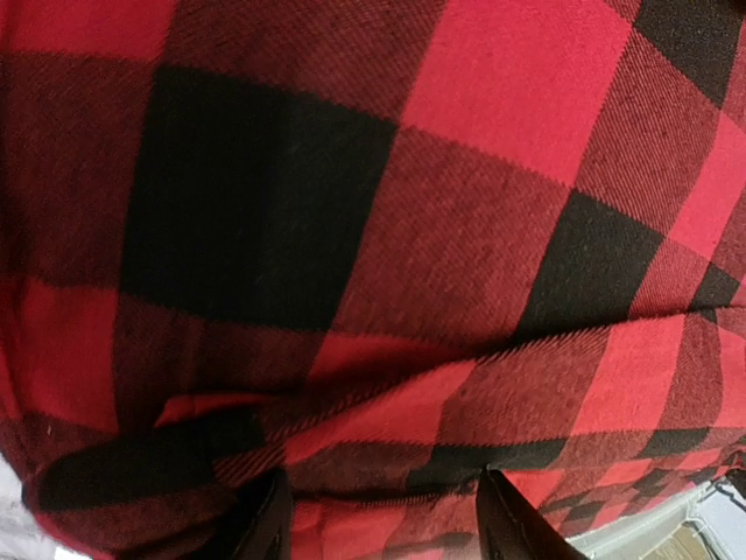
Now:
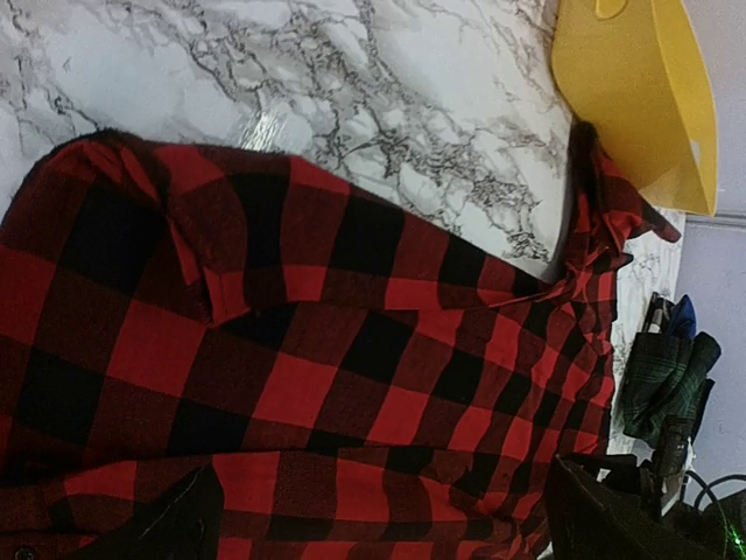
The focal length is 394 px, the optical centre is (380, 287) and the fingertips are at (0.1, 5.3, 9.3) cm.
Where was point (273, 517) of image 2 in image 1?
[655, 434]
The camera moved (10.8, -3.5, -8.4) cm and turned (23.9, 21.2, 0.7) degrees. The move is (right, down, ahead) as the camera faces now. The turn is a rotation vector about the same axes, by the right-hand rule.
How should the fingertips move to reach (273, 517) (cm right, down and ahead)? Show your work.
Match in image 1: (655, 434)
Lens distortion: too large to triangulate
Depth ≈ 18.5 cm
Right of the camera ≈ -5.9 cm
Down from the camera ≈ 12.6 cm
From the fingertips = (right, down, depth) - fingertips = (-5.9, 12.6, 18.5) - (0.1, 5.3, 9.3) = (-6.0, 7.3, 9.2) cm
If I closed now, would that point be between the fingertips? no
